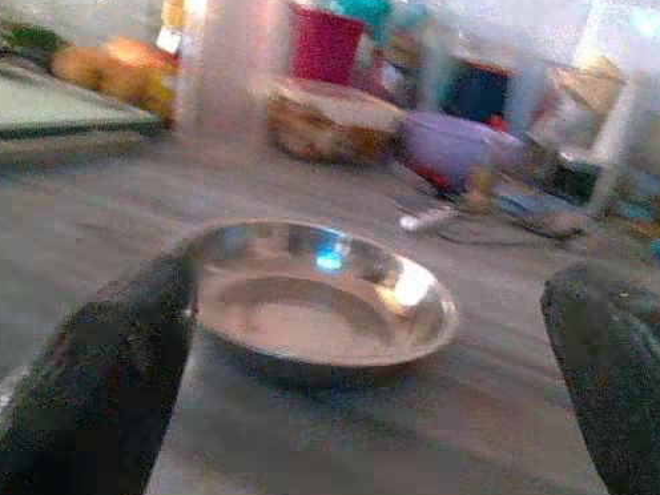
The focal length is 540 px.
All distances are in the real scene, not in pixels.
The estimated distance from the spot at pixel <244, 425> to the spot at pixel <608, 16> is 70.3 centimeters.
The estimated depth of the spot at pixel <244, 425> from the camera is 19.3 centimeters.
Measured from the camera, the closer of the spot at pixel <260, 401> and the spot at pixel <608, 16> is the spot at pixel <260, 401>.
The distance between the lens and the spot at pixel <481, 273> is 38.1 centimeters.
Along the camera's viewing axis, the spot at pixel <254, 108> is 50.2 centimeters out.
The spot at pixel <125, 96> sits 58.9 centimeters from the camera.
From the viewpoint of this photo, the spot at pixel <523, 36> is 71.8 centimeters away.
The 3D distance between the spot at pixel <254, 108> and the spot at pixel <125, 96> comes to 18.1 centimeters.
